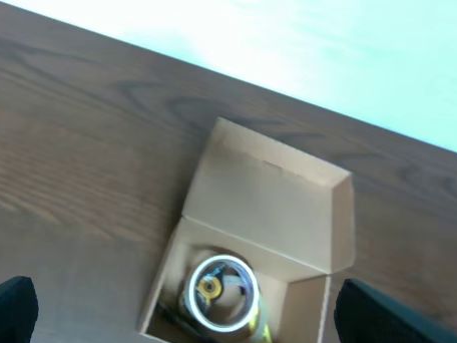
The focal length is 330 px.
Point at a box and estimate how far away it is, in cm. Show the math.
Pixel: (267, 214)
Opposite edges: (178, 224), (329, 281)
Apparent size = sqrt((329 - 178)**2 + (281 - 224)**2) = 161 px
Physical size ~ 19.1 cm
Distance from the camera = focal length * physical size / apparent size = 330 * 19.1 / 161 = 39.1 cm
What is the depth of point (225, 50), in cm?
56.5
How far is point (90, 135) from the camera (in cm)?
50.6
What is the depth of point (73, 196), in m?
0.465
